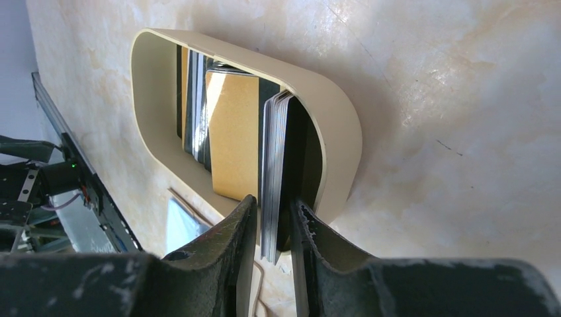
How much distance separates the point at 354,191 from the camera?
0.167 meters

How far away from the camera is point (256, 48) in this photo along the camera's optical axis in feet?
0.619

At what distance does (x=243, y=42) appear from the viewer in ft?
0.640

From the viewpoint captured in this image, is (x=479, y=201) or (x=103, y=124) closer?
(x=479, y=201)

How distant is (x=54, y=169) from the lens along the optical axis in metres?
0.543

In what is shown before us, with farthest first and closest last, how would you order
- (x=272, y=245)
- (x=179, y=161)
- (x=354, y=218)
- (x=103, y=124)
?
(x=103, y=124)
(x=179, y=161)
(x=354, y=218)
(x=272, y=245)

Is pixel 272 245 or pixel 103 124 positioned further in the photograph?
pixel 103 124

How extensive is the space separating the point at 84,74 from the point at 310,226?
0.492 m

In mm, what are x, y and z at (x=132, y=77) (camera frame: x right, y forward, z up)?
(-117, 224, 66)

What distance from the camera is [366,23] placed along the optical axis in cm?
13.7

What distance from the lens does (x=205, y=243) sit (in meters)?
0.083

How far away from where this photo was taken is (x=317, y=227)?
0.097 m

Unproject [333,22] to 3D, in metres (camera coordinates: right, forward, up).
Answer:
(0.027, 0.149, 0.072)

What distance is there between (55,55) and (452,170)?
0.663 m

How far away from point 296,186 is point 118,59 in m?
0.310

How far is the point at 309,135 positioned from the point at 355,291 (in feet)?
0.351

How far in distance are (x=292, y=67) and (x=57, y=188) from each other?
59.8 cm

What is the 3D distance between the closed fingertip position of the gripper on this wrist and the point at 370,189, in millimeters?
55

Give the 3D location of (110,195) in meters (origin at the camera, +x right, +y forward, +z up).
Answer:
(-0.314, 0.523, -0.064)

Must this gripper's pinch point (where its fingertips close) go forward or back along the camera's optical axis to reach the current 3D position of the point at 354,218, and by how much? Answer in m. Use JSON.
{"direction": "forward", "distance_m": 0.023}

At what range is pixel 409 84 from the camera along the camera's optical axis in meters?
0.132

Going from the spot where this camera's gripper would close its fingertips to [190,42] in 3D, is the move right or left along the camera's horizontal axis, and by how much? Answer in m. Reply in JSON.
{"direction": "left", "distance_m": 0.051}

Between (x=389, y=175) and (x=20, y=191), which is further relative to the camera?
(x=20, y=191)

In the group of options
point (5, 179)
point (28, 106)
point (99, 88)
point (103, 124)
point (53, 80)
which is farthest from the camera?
point (28, 106)

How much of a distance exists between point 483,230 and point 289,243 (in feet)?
0.295

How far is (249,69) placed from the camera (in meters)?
0.137

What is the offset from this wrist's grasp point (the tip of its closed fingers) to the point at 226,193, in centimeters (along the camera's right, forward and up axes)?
(-3.4, 5.1, -0.2)
